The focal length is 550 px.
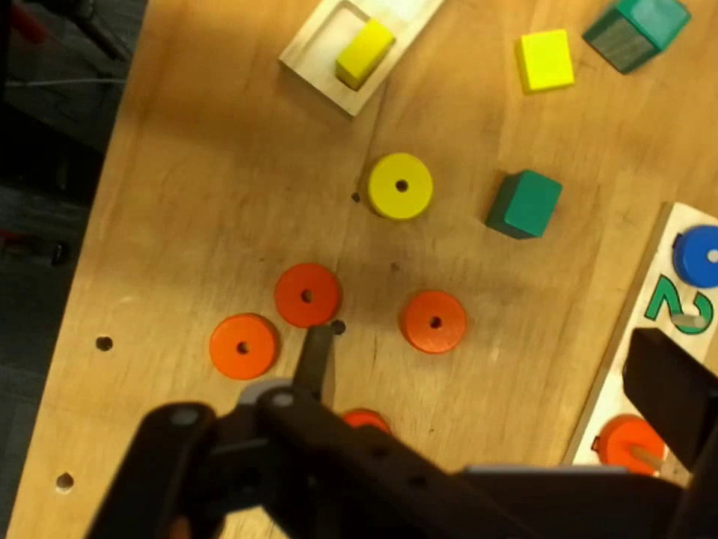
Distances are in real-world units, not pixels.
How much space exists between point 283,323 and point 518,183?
0.151m

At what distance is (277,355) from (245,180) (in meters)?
0.100

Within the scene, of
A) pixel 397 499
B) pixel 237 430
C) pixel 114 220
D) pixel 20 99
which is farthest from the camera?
pixel 20 99

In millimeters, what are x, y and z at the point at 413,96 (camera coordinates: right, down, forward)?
(32, -101, 318)

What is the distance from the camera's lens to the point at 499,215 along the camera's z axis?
301mm

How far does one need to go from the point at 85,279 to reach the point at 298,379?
0.229m

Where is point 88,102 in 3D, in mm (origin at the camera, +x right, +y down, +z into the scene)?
(-523, -324, 1088)

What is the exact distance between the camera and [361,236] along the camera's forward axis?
0.318 m

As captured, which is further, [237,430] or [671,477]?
[671,477]

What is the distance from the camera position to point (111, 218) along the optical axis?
0.308 m

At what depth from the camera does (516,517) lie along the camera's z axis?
8.0cm

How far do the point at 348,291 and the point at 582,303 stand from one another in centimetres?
14.1

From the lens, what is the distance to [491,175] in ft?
1.055

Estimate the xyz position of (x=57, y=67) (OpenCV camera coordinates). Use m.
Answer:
(-0.577, -0.389, 1.081)

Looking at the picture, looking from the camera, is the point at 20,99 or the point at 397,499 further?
the point at 20,99

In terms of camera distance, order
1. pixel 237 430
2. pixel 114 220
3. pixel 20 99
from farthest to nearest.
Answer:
pixel 20 99, pixel 114 220, pixel 237 430

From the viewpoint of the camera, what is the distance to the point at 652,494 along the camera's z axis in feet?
0.289

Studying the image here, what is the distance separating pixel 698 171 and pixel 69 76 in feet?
3.673

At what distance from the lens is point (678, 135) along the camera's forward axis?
32.6 cm

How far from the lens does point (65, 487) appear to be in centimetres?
31.0

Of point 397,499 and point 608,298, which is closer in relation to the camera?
point 397,499

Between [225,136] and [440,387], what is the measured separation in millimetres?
190

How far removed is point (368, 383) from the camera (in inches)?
12.61
